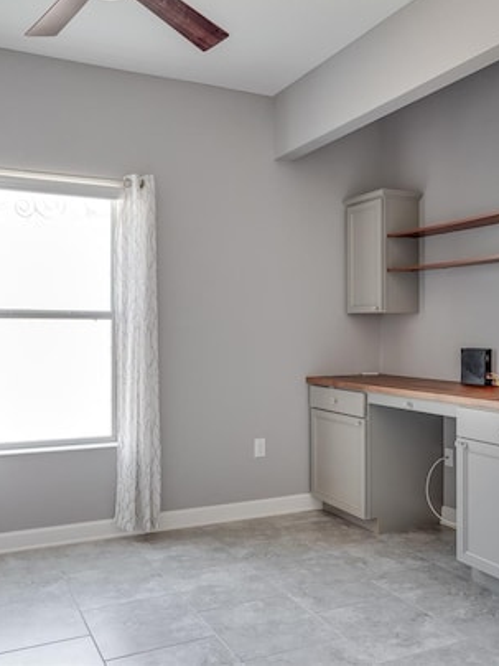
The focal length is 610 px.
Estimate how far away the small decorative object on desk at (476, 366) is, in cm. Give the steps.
Endpoints: (476, 347), (476, 386)
Actual span ≈ 21.7 cm
Apparent span = 386 − 347 = 39 px
Distance = focal length × actual span ÷ apparent span = 610 × 21.7 ÷ 39 = 339.4 cm
